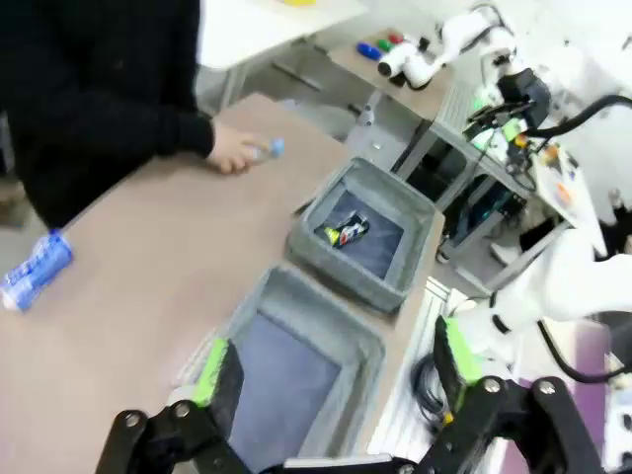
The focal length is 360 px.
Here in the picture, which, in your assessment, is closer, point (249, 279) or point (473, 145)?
point (249, 279)

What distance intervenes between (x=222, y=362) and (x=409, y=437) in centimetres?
69.1

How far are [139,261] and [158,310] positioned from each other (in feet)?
0.291

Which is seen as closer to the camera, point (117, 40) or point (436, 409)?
point (117, 40)

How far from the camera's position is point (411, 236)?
2.513ft

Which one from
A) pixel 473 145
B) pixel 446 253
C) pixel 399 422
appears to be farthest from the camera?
pixel 446 253

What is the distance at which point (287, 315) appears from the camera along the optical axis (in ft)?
1.774

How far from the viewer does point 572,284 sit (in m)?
0.529

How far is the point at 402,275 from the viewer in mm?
685

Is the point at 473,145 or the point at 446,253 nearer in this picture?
the point at 473,145

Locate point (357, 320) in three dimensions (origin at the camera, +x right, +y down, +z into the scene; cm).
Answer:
(6.0, 11.3, 50.9)

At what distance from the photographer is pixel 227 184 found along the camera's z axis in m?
0.671

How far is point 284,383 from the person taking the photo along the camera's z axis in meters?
0.495

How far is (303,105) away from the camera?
2453 mm

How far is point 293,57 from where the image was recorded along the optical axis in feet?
9.555

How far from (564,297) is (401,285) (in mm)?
316

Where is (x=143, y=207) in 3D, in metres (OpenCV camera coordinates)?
(-0.299, -0.060, 0.569)

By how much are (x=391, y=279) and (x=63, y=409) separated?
1.972 feet

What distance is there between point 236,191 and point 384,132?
136.6 centimetres

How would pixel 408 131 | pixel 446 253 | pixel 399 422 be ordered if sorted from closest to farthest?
pixel 399 422
pixel 408 131
pixel 446 253

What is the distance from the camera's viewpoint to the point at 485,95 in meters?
2.124

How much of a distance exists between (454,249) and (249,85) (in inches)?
72.13

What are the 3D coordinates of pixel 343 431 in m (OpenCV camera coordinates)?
(0.037, 0.261, 0.449)
